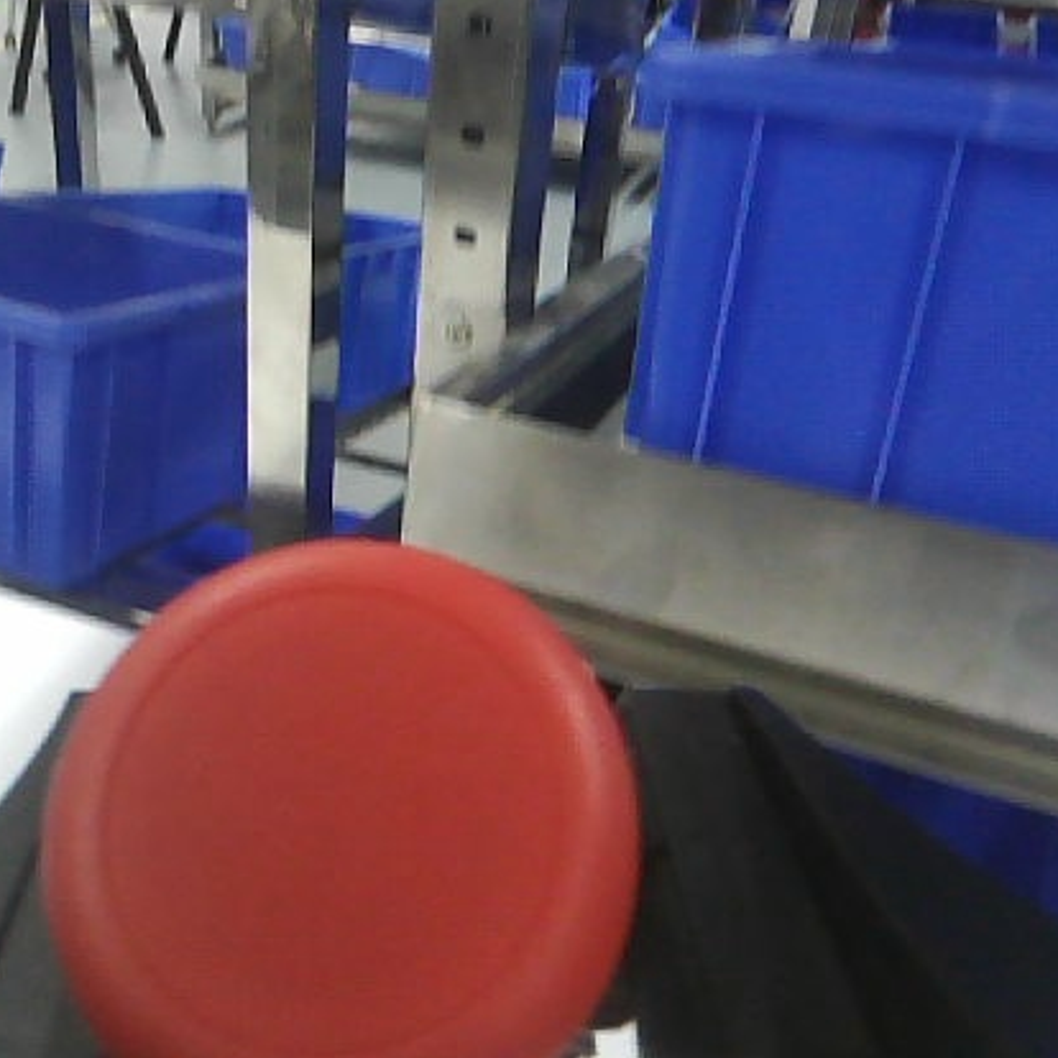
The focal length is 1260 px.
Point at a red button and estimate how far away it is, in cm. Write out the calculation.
Position in the image: (341, 847)
Edge pixels: (47, 821), (637, 821)
Size in the image = 637 - 47 = 590 px
True size: about 3.9 cm
Distance from the camera = focal length * true size / size in the image = 1260 * 3.9 / 590 = 8.3 cm
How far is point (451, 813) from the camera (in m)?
0.083
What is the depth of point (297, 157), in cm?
60.7
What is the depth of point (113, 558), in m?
0.812
